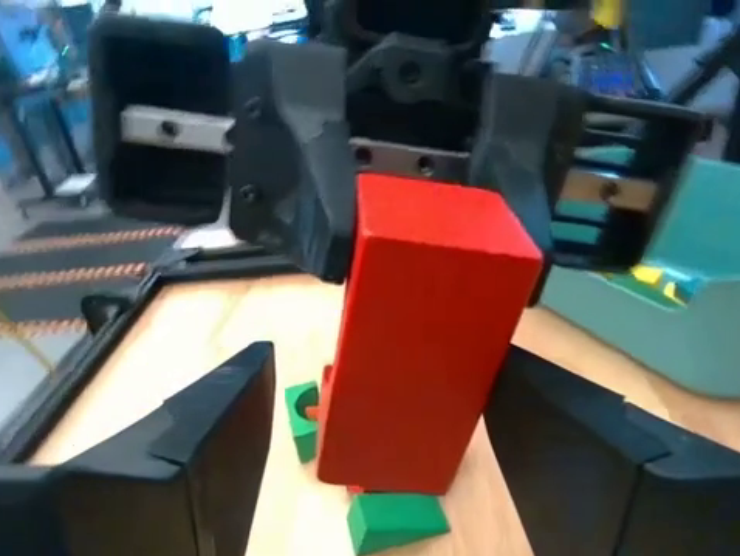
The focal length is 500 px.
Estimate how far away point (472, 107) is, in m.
0.164
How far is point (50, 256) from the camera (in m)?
3.350
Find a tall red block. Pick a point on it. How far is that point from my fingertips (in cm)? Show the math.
Where the fingertips would meet: pixel (372, 371), depth: about 11.0 cm
Tall red block: pixel (448, 257), depth: about 8.2 cm
Ahead = object depth - fingertip depth = 8.2 - 11.0 = -2.8 cm
Right of the fingertips: about 1.0 cm
Down from the fingertips: about -2.3 cm
Straight-line distance = sqrt(ahead^2 + right^2 + down^2) = sqrt((-2.8)^2 + 1.0^2 + (-2.3)^2) = 3.8 cm
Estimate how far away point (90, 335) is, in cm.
65.5
